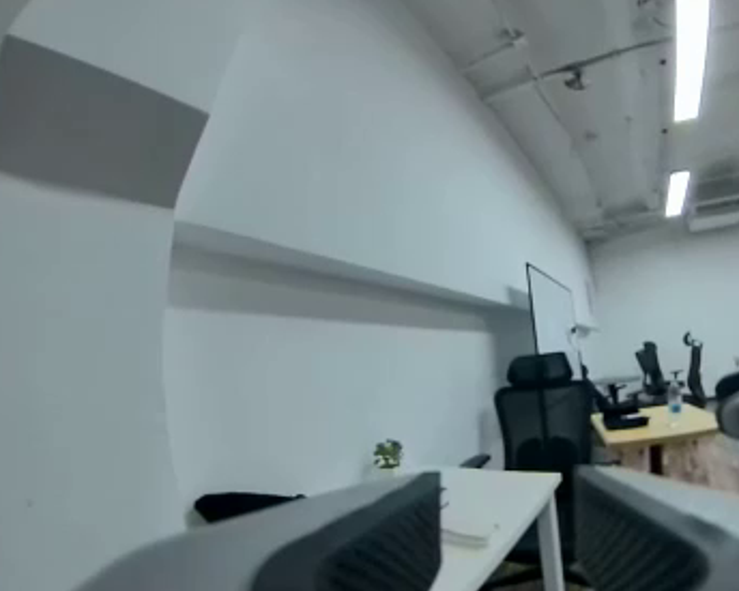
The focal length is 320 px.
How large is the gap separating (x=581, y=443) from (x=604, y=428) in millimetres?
150

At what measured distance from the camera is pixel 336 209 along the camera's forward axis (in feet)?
3.219

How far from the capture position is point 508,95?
2.010 metres

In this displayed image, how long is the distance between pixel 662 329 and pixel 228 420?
4659 mm

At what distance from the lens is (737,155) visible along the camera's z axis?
1.880 metres

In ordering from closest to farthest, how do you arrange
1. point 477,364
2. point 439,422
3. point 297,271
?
point 297,271
point 439,422
point 477,364

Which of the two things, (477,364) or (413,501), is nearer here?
(413,501)

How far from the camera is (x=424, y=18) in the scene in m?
1.530

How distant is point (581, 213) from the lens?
134.56 inches

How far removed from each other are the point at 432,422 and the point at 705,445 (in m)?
2.732

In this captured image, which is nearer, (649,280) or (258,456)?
(258,456)

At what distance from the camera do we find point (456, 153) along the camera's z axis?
158.7 centimetres

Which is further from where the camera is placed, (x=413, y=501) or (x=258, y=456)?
(x=258, y=456)

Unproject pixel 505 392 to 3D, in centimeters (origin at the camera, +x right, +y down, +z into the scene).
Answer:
(65.3, 48.8, 145.8)

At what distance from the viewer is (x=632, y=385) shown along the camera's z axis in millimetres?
3227

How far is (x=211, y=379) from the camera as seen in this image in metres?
0.820

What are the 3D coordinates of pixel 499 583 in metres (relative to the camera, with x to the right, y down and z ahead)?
(0.440, 1.227, 1.000)

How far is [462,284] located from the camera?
4.565 feet

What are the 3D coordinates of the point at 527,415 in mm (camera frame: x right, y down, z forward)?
(730, 592, 1361)

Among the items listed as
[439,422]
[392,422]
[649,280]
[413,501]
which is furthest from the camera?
[649,280]

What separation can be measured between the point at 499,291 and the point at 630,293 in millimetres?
3332

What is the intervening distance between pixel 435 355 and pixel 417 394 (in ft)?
0.683

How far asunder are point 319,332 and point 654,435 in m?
1.362
